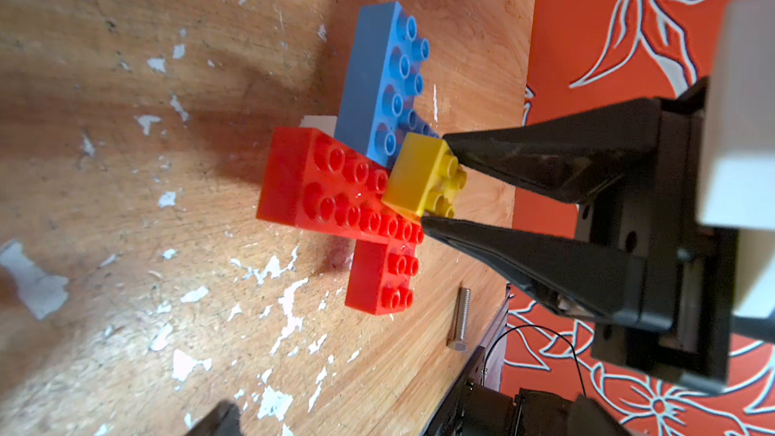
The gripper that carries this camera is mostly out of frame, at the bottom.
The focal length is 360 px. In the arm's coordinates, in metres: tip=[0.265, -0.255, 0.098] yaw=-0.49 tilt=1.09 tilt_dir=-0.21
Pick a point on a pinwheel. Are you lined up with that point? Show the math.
Pinwheel: pixel (335, 185)
Spot straight below the gripper: (203, 339)
Gap right in the image ≈ 0.031 m
Gap up in the image ≈ 0.053 m
Image right, in the arm's axes = (cos(yaw), sin(yaw)) = (cos(-0.49), sin(-0.49)) = (0.882, -0.471)
Image up, in the arm's axes = (-sin(yaw), cos(yaw)) = (0.471, 0.882)
Move = gap right · image right + gap up · image up = 0.031 · (0.882, -0.471) + 0.053 · (0.471, 0.882) = (0.052, 0.032) m
Goal = tip + move = (0.265, -0.255) + (0.052, 0.032) = (0.317, -0.223) m
Distance to move = √(0.052² + 0.032²) = 0.061 m
Lined up (within 0.02 m)? 0.061 ≥ 0.02, so no
